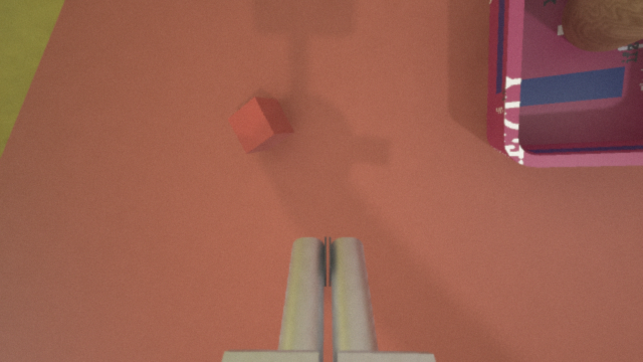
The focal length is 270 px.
Depth check: is pixel (554, 264) in front of pixel (158, 37) from the camera's point of view?
A: Yes B: No
A
What is the depth value of the bin at (560, 92)?
A: 1230 mm B: 317 mm C: 161 mm D: 624 mm
C
Could you figure out which of pixel (637, 353) and pixel (23, 171) is farther away?
A: pixel (23, 171) B: pixel (637, 353)
A
how far is it pixel (155, 267) to the bin at (560, 92)
A: 222 mm B: 110 mm C: 907 mm D: 449 mm
D
